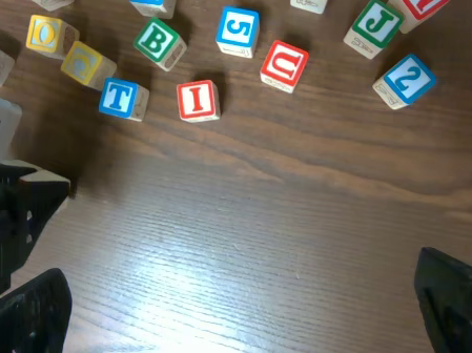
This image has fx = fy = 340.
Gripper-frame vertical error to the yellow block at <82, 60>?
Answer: up: 3.0 cm
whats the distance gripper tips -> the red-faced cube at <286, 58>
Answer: 21.6 cm
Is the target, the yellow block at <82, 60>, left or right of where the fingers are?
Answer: left
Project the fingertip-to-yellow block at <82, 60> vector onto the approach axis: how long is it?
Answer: 22.9 cm
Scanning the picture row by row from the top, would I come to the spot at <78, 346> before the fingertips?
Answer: no
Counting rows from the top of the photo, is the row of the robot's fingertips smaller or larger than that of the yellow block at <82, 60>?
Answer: larger
